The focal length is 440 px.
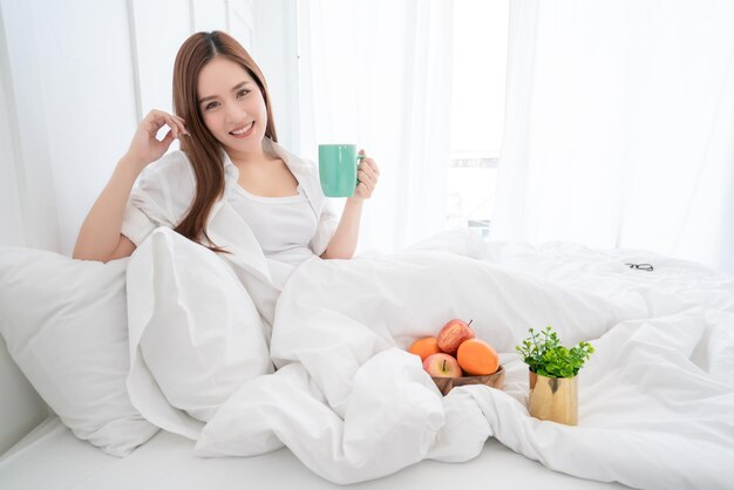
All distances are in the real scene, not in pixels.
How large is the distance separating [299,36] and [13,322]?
8.71 ft

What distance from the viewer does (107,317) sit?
78cm

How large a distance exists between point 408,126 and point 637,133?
1422 mm

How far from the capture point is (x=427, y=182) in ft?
9.43

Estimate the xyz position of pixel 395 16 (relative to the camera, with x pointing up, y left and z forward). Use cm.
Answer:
(145, -18, 277)

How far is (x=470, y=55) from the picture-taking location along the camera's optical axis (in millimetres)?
2932

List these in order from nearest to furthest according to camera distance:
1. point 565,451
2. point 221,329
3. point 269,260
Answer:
point 565,451, point 221,329, point 269,260

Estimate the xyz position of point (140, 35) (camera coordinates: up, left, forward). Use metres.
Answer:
(0.59, 0.64, 1.22)

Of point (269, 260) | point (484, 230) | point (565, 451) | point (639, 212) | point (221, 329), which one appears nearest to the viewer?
point (565, 451)

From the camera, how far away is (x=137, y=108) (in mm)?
1239

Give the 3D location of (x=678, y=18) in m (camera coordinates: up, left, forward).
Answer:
(1.34, -1.83, 2.57)

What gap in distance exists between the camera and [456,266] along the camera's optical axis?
103 cm

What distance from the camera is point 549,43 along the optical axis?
2.76 m

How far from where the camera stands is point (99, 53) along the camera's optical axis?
1.04m

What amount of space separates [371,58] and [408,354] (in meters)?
2.45

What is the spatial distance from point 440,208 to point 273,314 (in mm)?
2086

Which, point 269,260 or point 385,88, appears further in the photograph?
point 385,88

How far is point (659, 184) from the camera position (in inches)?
107

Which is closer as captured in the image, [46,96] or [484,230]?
[46,96]

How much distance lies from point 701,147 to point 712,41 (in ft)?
1.97

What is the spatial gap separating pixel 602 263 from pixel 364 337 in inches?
43.6

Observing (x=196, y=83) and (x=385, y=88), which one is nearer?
(x=196, y=83)

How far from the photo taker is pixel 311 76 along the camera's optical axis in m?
2.91
